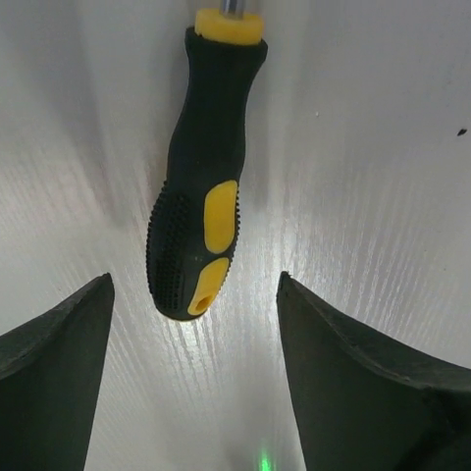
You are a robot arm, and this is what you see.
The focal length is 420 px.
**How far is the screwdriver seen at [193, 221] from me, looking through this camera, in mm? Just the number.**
125

